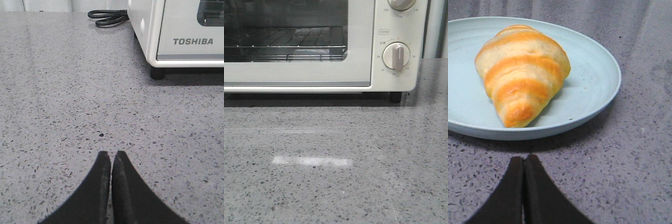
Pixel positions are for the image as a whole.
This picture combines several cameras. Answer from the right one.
The real width of the bread at x=522, y=73 is roughly 2.9 inches.
Looking through the camera, the bread at x=522, y=73 is about 7.6 inches away.
